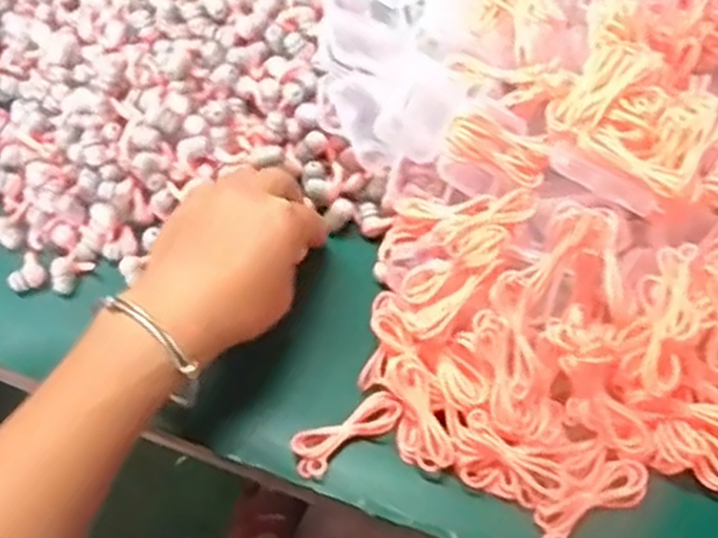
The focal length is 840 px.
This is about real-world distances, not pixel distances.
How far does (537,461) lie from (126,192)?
0.879ft

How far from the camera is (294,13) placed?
0.498 meters

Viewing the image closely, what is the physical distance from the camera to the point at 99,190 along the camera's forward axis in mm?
477

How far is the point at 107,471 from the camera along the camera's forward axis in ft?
1.170

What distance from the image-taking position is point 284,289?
1.355 ft

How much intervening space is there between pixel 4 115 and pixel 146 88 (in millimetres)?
93

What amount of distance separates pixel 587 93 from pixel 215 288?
213 mm

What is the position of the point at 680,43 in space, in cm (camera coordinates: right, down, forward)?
(19.0, -13.3, 50.9)

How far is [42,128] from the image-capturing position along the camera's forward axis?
1.631 feet

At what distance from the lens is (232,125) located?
1.577 feet

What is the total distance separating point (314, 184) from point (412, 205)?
6.2 centimetres

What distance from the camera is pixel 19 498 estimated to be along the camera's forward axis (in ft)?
1.079

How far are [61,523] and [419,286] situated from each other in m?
0.198

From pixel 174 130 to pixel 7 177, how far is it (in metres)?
0.106

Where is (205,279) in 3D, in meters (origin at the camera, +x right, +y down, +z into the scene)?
(-0.070, 0.006, 0.382)

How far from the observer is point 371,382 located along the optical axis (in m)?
0.432

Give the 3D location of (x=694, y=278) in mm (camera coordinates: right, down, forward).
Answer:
(163, 5, 414)

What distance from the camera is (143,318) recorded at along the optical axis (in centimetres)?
36.5
